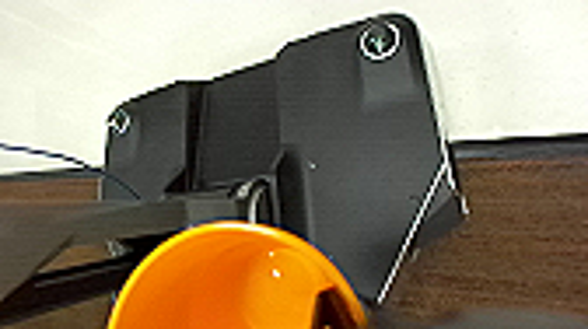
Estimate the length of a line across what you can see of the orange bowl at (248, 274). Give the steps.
Real span: about 9.1 cm
Edge pixels: (131, 274), (341, 274)
Apparent span = 341 - 131 = 210 px
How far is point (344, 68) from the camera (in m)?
0.476
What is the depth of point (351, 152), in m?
0.444
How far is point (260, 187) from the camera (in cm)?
42.2
